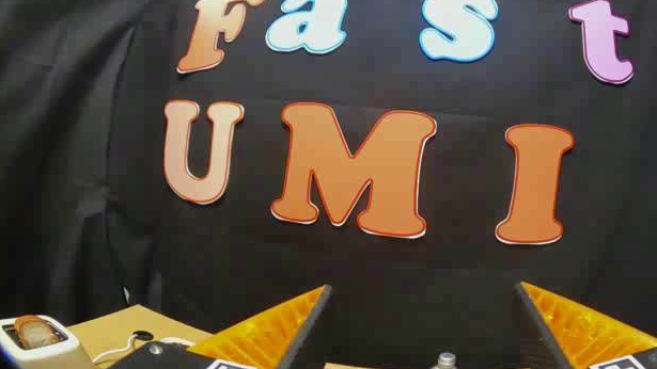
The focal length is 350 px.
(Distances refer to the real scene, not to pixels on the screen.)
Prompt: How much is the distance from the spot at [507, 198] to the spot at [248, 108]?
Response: 27.2 inches

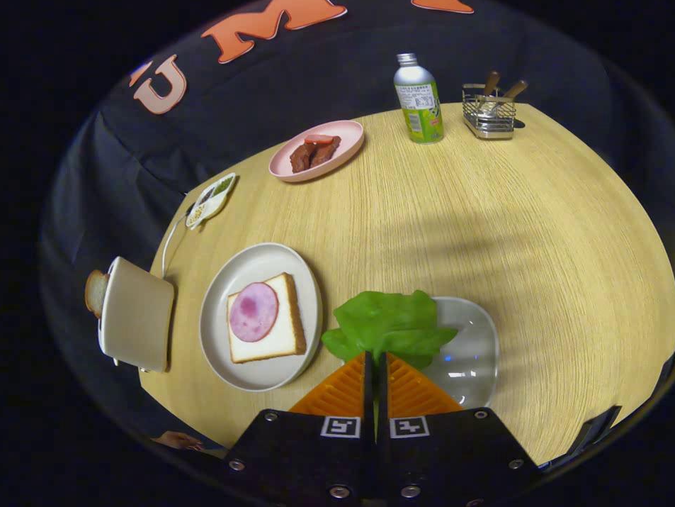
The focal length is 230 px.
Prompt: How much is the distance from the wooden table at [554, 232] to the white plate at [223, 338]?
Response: 17.4 inches

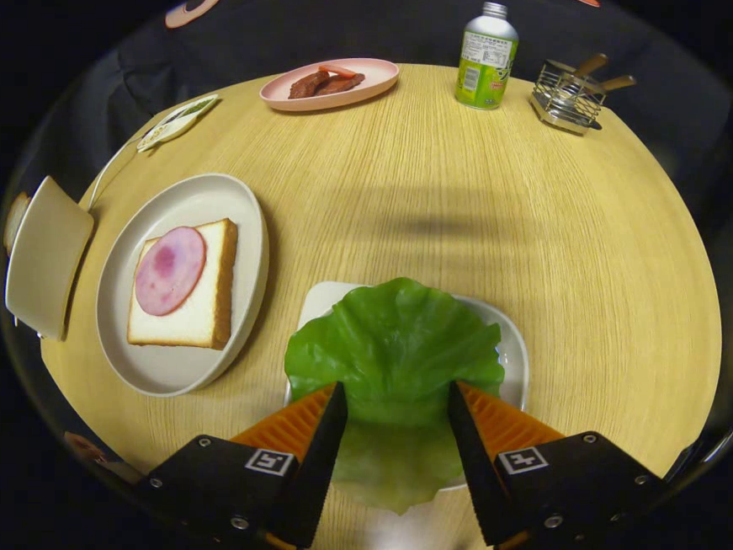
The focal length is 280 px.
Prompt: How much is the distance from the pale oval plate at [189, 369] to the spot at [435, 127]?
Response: 13.4 inches

